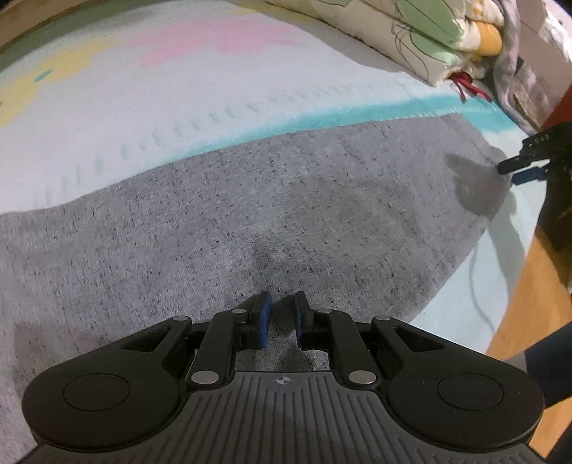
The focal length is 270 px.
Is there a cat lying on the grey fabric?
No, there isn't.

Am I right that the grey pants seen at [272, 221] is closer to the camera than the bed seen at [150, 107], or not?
yes

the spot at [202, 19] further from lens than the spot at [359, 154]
yes

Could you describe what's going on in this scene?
A large piece of grey fabric is spread out over a pale surface with soft pastel colours. A black gripper is in the foreground, and another dark gripper seems to be touching the far end of the fabric on the right. Some rumpled patterned cloth lies in the background at the top right.

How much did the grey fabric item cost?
I can't tell its price from the photo.

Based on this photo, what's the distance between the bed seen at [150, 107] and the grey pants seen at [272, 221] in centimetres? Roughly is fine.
about 19cm

